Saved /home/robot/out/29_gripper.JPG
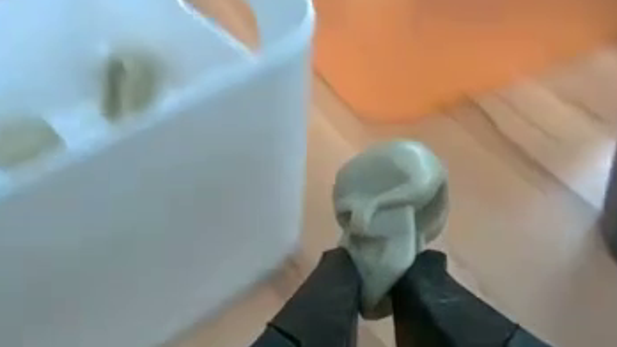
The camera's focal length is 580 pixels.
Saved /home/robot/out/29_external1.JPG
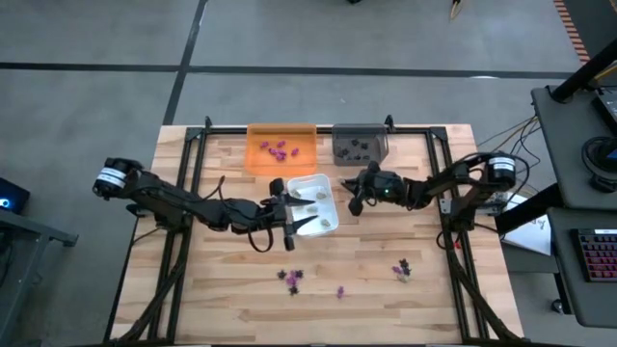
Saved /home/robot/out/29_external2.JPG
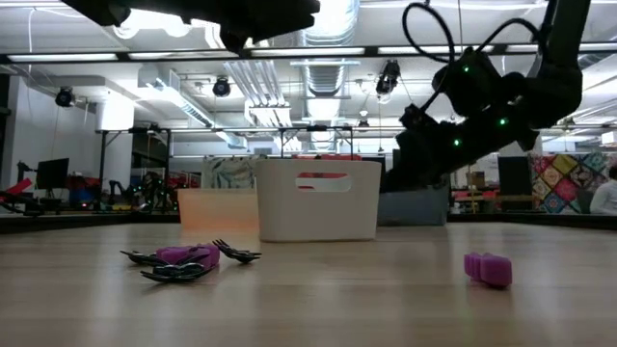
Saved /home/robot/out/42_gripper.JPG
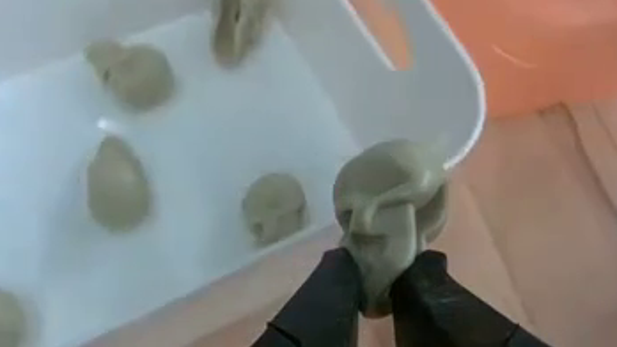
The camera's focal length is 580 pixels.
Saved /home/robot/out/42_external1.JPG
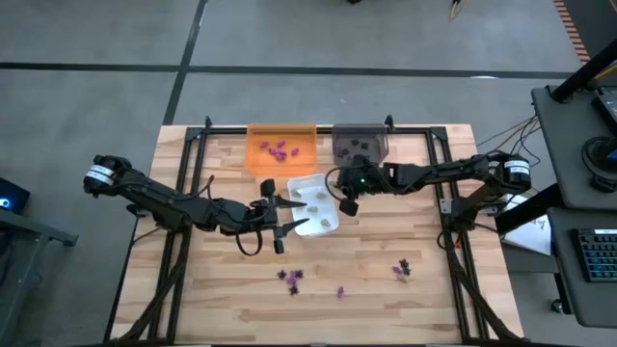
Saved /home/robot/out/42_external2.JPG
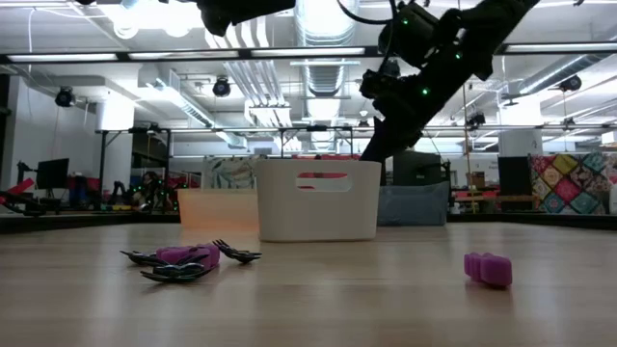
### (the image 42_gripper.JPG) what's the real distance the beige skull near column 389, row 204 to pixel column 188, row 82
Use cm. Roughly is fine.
Just about 14cm.

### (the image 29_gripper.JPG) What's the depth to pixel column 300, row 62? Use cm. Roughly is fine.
Estimated at 13cm.

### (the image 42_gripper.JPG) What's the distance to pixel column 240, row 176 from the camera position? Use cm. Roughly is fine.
Somewhere near 21cm.

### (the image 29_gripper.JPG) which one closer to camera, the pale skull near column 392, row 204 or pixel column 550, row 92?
It's the pale skull near column 392, row 204.

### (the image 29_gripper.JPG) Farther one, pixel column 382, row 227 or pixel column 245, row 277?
Pixel column 245, row 277 is further.

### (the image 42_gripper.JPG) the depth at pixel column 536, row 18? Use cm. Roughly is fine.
Pixel column 536, row 18 sits about 26cm away.

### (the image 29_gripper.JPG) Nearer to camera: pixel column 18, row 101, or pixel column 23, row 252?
Looks like pixel column 23, row 252.

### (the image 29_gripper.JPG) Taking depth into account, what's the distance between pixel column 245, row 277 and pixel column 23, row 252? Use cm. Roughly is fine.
That's roughly 7cm.

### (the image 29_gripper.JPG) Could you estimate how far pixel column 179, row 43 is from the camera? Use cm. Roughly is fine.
Roughly 22cm from the viewpoint.

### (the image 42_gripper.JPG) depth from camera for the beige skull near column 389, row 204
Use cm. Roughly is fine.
Looks like 11cm.

